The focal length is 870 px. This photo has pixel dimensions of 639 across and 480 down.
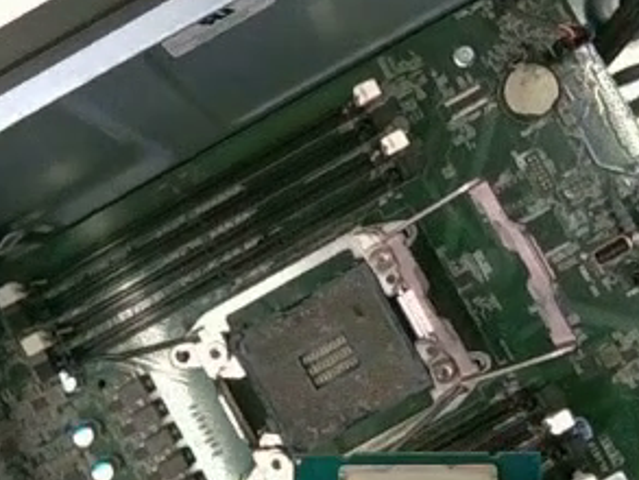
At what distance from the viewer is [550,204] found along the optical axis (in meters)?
0.318

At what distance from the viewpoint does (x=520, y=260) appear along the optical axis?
31.9 cm

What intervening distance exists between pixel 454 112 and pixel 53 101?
0.581 ft

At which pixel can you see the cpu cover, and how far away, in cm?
(531,271), 31.4 cm

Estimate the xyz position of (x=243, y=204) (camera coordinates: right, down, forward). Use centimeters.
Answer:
(-2.8, -1.3, 32.3)

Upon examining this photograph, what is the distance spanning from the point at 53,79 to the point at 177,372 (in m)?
0.167

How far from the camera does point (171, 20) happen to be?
0.178 metres

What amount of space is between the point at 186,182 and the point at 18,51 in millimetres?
150

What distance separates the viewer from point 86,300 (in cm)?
32.7

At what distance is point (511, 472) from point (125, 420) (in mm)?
197

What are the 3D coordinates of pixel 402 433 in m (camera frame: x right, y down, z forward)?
(0.031, 0.071, 0.316)

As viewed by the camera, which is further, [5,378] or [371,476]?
[5,378]

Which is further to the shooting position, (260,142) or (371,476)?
(260,142)

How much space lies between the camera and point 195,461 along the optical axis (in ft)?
1.056

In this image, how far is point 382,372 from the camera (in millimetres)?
316

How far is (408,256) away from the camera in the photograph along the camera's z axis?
30.8 cm

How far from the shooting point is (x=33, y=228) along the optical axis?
0.321 m
